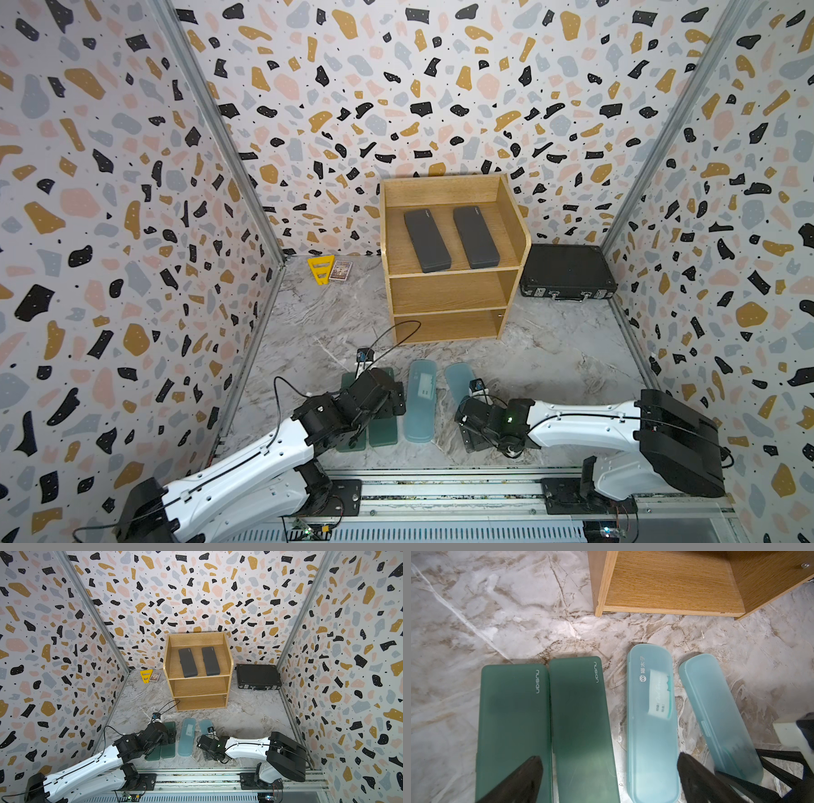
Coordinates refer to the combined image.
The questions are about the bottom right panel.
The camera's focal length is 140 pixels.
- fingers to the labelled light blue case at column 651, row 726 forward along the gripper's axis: 90 mm
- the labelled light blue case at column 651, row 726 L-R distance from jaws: Right: 58 mm
